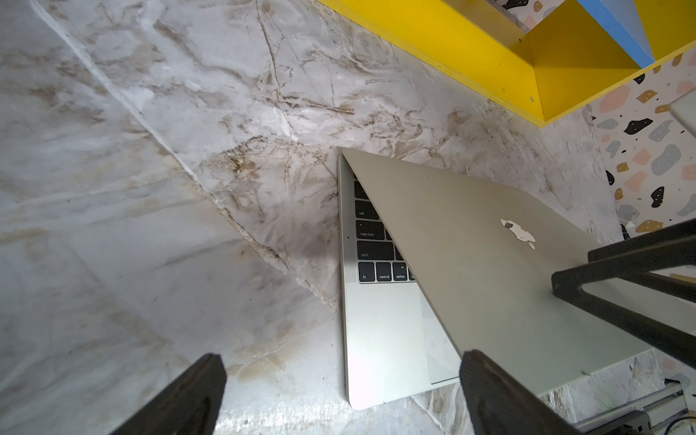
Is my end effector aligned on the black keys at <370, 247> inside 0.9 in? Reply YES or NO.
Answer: NO
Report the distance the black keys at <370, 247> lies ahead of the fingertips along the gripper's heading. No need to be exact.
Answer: 5 in
